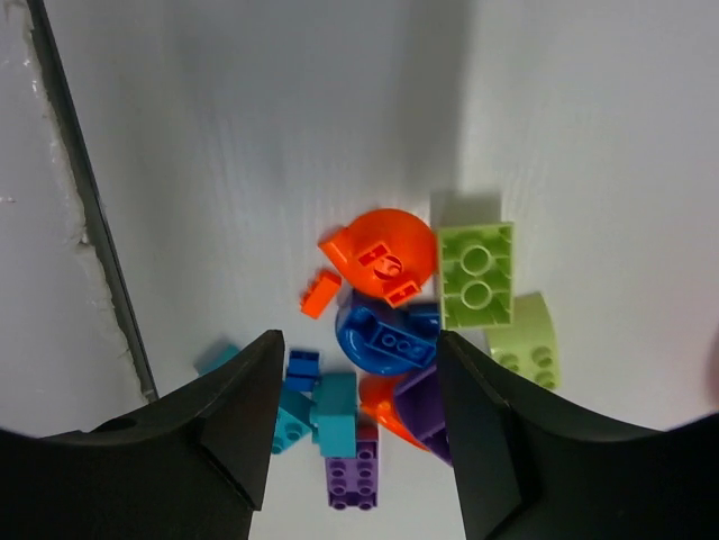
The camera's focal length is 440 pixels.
If a robot asked for the item further left, in the camera's view, chose wrongly, which did it take, the purple brick seen at (x=353, y=477) or the lime green lego seen at (x=475, y=253)?
=> the lime green lego
If this camera image were flipped horizontally once, which side of the lime green lego seen at (x=475, y=253) would the purple brick seen at (x=353, y=477) be on: right or left?
=> right
If pixel rows were numbered from the bottom of the photo upward, which of the lime green lego seen at (x=475, y=253) or the purple brick seen at (x=353, y=477) would sit on a higher-numbered row?
=> the lime green lego
If the photo is cropped starting at the lower edge, would the lime green lego seen at (x=475, y=253) be removed before the purple brick seen at (x=353, y=477)?
=> no
